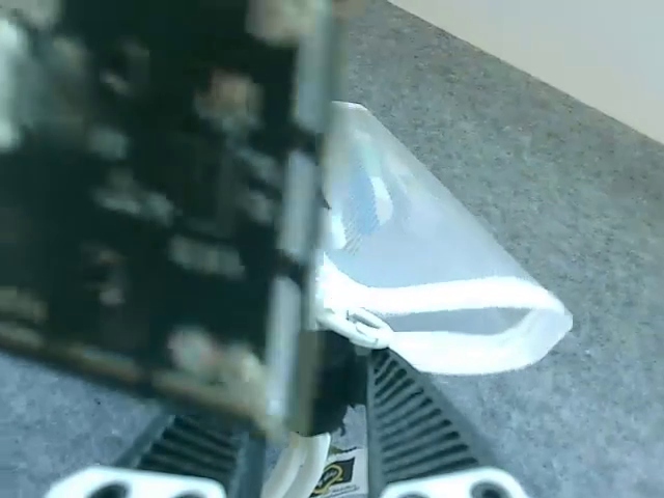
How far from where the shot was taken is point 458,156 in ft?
1.154

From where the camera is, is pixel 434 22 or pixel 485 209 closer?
pixel 485 209

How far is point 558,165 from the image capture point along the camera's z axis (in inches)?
14.29

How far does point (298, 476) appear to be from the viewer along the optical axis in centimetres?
11.8

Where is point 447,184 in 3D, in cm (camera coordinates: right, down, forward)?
(7.3, -4.6, 33.1)

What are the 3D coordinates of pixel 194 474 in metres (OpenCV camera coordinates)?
(-0.025, 0.038, 0.078)

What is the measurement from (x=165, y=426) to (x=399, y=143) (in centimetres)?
29.2

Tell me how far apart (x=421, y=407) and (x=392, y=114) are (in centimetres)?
31.3

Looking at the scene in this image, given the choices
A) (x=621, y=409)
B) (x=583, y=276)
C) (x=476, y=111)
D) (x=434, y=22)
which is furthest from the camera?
(x=434, y=22)

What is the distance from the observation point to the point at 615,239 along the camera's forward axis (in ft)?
1.064

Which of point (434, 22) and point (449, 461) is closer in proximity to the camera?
point (449, 461)

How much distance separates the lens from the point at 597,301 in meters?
0.288

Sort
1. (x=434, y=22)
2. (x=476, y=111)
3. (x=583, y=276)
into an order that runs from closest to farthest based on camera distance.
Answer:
1. (x=583, y=276)
2. (x=476, y=111)
3. (x=434, y=22)

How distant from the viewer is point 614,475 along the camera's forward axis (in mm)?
225

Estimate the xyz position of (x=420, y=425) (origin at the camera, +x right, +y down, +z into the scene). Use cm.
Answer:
(1.5, 3.4, 9.0)

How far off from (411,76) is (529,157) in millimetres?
127

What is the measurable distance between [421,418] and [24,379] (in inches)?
7.91

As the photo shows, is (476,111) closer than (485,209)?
No

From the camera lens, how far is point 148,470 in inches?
2.98

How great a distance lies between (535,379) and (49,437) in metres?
0.233

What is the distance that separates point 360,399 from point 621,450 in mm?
193

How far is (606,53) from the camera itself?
38.7 centimetres

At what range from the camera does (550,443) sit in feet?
0.753
